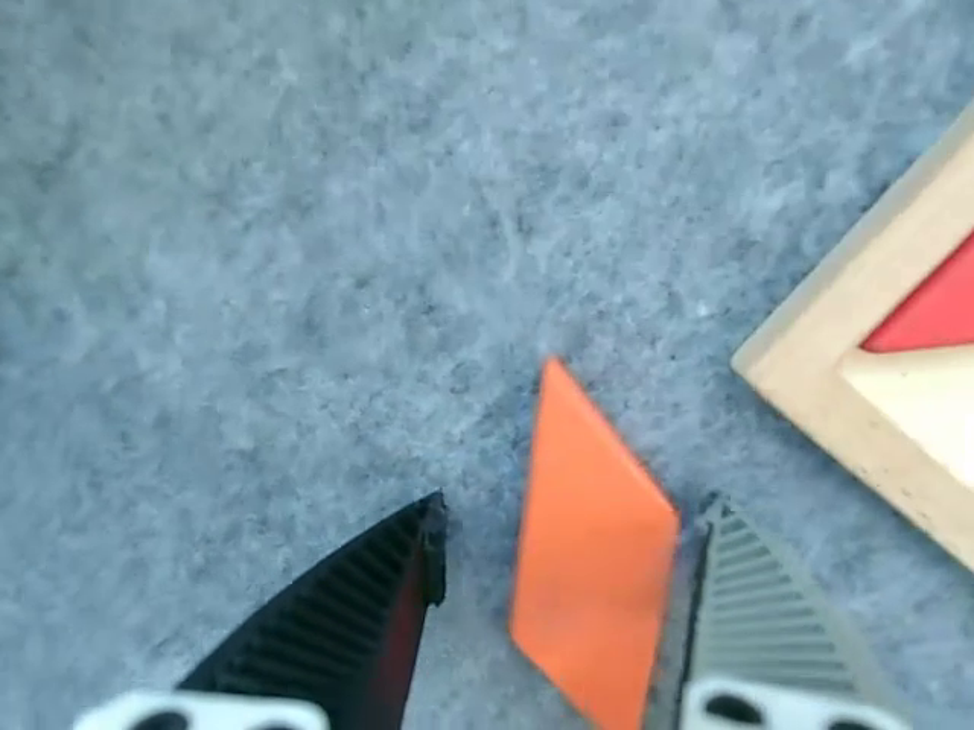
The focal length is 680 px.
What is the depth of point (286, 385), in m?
0.111
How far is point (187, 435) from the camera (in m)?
0.115
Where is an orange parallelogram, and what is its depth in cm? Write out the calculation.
Location: (600, 525)
Opposite edges: (521, 536), (673, 557)
Apparent size = sqrt((673 - 521)**2 + (557 - 536)**2) = 153 px
Real size ~ 2.4 cm
Distance = focal length * real size / apparent size = 680 * 2.4 / 153 = 10.7 cm
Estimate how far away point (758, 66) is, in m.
0.090
